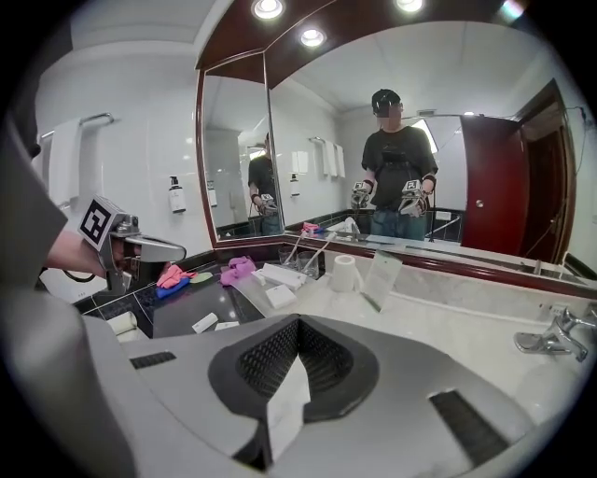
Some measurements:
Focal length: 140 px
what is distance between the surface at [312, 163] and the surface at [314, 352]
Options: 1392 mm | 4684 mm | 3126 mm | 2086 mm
1392 mm
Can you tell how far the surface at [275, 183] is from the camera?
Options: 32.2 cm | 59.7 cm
59.7 cm
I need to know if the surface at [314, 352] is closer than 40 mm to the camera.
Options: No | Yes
No
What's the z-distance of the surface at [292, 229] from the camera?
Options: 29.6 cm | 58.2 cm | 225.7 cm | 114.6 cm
114.6 cm
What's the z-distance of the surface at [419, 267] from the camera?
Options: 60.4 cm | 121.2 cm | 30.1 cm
30.1 cm
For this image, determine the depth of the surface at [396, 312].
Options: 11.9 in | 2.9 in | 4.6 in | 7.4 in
11.9 in
